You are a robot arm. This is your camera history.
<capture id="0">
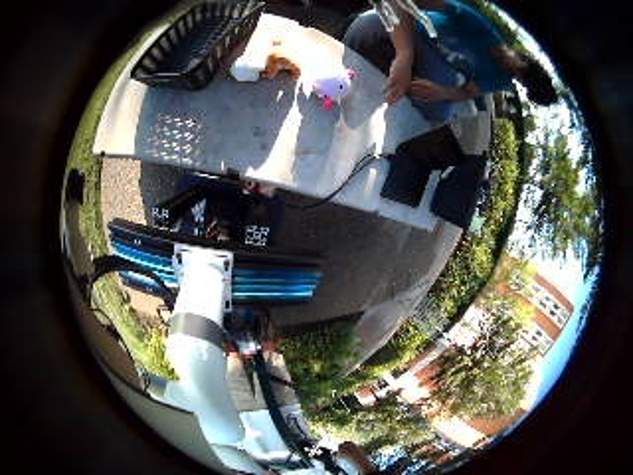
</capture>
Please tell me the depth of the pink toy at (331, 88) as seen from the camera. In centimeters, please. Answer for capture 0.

32.4 cm.

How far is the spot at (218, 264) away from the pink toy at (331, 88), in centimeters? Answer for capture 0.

51.4 cm.

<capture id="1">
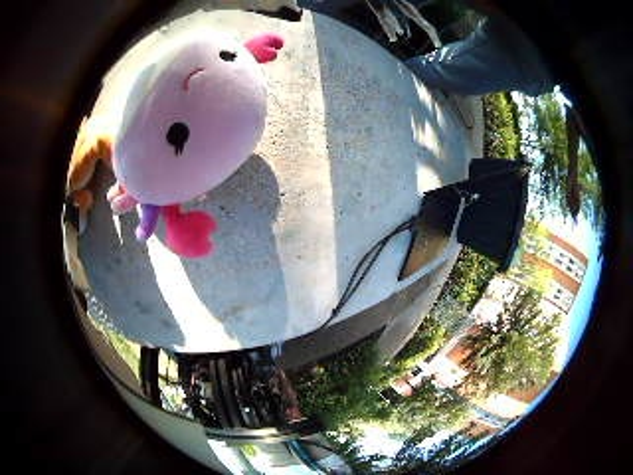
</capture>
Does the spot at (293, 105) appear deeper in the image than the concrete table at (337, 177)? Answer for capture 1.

No.

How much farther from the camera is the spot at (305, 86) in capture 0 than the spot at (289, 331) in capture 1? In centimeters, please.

12.1 cm.

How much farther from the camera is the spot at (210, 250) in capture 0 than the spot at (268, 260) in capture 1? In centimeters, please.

7.3 cm.

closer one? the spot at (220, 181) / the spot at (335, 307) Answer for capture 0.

The spot at (220, 181).

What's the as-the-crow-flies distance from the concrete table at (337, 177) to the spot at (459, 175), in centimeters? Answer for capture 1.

57.4 cm.

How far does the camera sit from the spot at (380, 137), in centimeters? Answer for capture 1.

20.4 cm.

